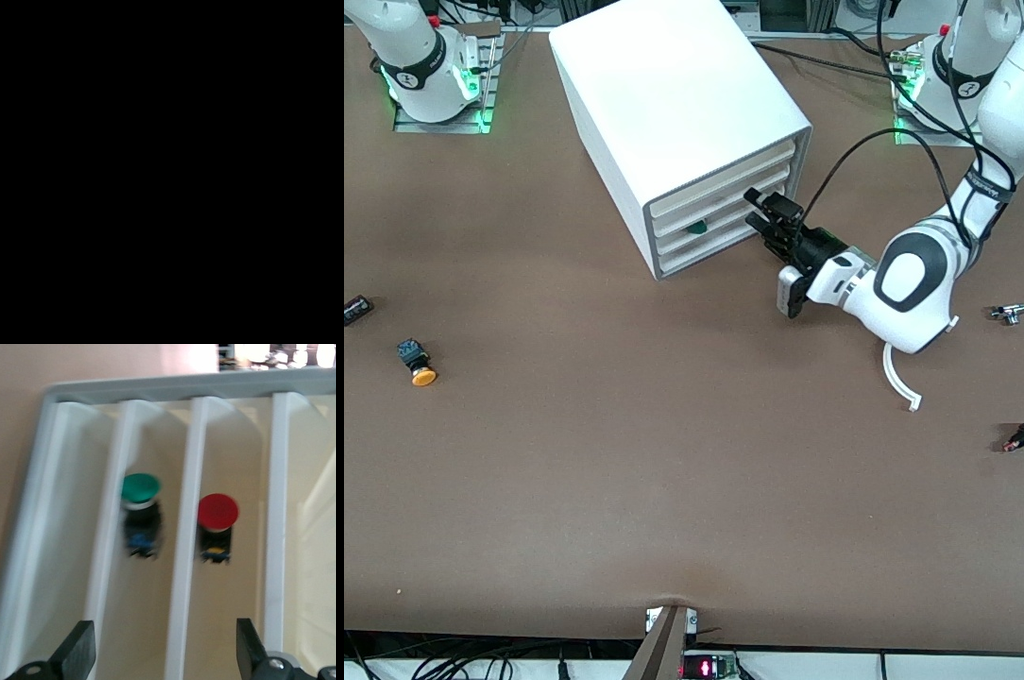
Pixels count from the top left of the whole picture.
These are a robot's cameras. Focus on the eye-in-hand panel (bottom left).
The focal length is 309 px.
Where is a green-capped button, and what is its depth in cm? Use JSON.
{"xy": [140, 489], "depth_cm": 26.1}
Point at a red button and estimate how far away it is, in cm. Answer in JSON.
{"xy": [216, 514], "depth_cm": 26.8}
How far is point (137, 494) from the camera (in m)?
0.258
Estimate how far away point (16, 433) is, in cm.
26.2
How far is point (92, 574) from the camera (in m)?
0.242
